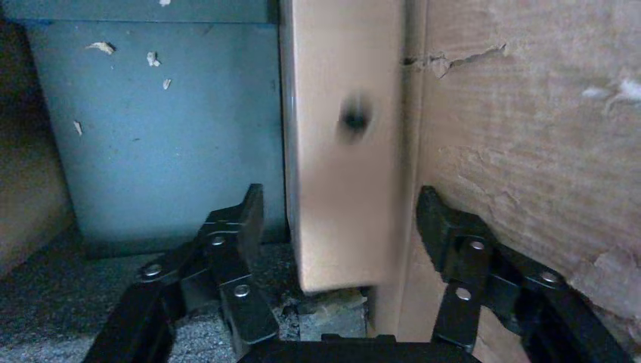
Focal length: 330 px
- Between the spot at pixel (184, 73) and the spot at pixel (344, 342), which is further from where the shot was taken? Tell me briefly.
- The spot at pixel (184, 73) is further.
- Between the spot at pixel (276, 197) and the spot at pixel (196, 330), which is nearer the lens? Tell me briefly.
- Closer: the spot at pixel (196, 330)
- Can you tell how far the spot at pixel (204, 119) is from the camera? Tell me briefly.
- The spot at pixel (204, 119) sits about 24.9 cm away.
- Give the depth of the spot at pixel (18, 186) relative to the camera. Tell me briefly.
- Somewhere near 25.4 cm.
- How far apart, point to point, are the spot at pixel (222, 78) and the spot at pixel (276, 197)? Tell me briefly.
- About 10.4 cm, straight-line.
